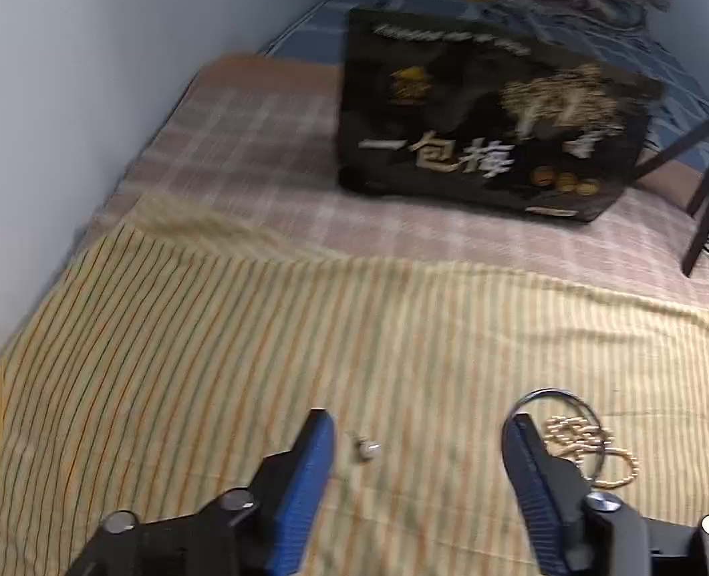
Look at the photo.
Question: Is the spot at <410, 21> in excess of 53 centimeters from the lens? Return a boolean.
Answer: false

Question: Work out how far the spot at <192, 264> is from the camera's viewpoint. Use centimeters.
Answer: 26.8 centimeters

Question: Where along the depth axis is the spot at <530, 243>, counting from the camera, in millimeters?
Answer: 305 millimeters

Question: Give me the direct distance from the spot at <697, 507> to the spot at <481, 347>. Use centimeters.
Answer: 20.4 centimeters

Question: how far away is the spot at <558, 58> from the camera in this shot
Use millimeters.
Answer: 218 millimeters

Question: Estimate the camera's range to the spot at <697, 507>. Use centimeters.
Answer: 18.1 centimeters

